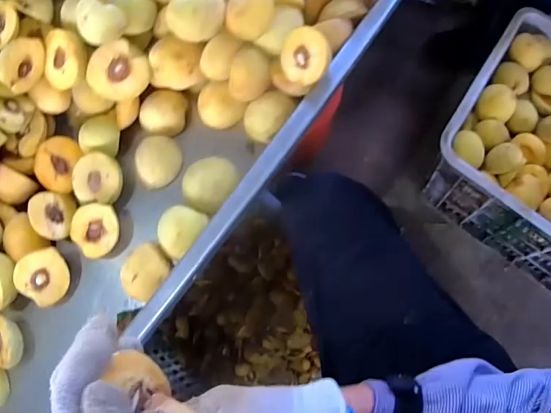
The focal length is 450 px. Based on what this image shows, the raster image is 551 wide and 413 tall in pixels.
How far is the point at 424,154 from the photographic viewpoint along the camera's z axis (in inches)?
35.48

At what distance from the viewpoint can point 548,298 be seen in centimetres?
80.2

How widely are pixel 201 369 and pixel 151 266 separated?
381 mm

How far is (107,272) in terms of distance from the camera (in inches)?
21.23

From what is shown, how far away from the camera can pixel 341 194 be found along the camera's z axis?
47.8cm

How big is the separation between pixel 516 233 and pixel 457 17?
0.577 m

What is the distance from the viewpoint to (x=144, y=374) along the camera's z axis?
0.951 feet

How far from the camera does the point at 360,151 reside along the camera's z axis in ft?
2.933

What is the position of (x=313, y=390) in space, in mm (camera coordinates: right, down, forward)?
(25, 126, 288)

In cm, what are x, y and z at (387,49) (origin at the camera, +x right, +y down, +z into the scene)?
(29.0, -39.4, 107.9)

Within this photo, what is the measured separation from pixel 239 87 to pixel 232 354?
1.656 feet

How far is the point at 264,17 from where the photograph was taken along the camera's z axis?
46.0cm

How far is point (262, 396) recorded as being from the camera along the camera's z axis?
28.8 centimetres

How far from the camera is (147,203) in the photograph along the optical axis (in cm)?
54.6

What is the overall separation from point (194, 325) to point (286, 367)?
0.618 feet

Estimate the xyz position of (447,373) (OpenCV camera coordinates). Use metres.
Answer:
(0.124, 0.126, 0.300)
